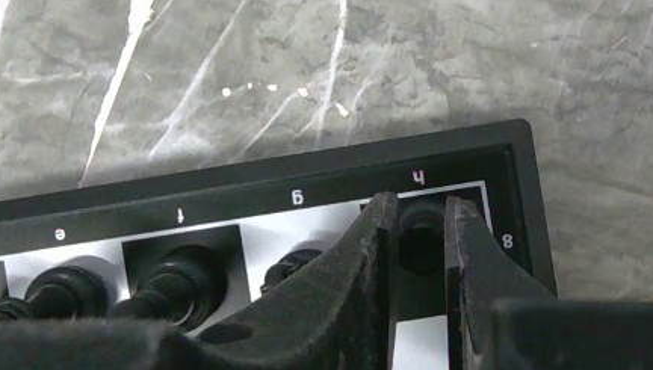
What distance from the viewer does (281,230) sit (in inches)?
6.94

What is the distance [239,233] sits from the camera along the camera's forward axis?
17.9cm

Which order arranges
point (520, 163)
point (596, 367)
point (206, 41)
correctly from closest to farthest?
point (596, 367), point (520, 163), point (206, 41)

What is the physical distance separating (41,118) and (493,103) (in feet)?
0.426

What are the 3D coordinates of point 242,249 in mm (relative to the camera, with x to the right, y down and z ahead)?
(-21, 16, 179)

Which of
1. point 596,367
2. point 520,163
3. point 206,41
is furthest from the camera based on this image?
point 206,41

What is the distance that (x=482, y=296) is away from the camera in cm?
8.4

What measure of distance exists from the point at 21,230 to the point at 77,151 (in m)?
0.027

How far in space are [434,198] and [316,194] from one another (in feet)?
0.100

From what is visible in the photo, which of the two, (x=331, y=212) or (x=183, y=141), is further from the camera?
(x=183, y=141)

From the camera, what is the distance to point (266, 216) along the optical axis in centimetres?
17.7

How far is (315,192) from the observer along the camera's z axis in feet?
0.570

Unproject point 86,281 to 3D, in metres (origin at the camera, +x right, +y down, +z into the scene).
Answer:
(-0.059, 0.024, 0.182)

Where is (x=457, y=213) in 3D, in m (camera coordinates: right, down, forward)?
(0.025, 0.006, 0.125)

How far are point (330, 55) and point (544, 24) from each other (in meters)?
0.061

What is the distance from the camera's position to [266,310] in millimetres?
86

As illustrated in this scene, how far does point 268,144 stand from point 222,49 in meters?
0.030

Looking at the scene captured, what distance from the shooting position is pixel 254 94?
0.631 ft

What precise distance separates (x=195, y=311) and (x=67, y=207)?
0.147 feet

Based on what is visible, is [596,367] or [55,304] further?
[55,304]

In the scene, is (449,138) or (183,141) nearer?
(449,138)

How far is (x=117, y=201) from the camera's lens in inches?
7.28

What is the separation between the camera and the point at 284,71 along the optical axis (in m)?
0.190
